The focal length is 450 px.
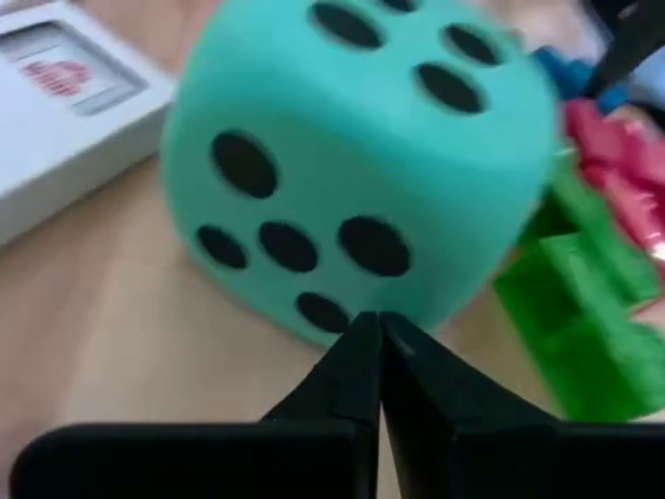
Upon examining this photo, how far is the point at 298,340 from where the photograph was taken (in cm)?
14.1

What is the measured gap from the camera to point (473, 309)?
0.171 m

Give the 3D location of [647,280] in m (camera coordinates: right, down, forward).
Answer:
(0.119, 0.012, 0.164)

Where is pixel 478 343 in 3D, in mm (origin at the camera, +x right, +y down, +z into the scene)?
(54, 34, 163)

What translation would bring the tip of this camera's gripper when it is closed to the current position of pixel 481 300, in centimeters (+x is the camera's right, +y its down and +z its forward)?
(4.6, 0.0, 6.6)

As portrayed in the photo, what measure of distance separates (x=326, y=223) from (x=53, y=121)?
0.306 feet

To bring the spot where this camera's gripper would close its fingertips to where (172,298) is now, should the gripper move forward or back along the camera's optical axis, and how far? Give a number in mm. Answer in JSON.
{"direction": "forward", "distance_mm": 26}

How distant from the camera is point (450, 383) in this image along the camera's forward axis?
6.8 cm

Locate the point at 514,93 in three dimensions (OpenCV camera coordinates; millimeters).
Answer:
(43, -36, 104)

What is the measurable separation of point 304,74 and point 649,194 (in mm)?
212

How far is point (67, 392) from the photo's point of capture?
11.2 centimetres

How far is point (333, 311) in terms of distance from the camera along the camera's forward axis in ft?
0.390

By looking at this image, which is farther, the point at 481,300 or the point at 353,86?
the point at 481,300

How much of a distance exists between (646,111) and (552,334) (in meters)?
0.270

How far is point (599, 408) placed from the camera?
0.148 meters

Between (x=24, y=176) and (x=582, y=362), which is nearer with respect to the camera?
(x=24, y=176)

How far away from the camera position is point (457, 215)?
8.7cm

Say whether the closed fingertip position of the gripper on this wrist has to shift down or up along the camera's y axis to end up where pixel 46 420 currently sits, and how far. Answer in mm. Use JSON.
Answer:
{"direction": "down", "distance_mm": 21}

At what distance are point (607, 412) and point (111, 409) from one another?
15.1cm

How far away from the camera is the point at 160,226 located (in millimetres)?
147

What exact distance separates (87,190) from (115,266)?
27 millimetres

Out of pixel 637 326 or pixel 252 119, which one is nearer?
pixel 252 119

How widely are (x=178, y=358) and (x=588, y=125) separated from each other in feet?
0.706

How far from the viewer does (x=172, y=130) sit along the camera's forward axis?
4.02 inches

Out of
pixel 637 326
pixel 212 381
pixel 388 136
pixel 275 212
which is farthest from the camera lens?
pixel 637 326

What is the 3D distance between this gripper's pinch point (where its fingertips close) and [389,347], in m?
0.023

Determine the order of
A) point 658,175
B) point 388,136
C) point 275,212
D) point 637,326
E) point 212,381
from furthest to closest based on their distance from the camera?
point 658,175
point 637,326
point 212,381
point 275,212
point 388,136
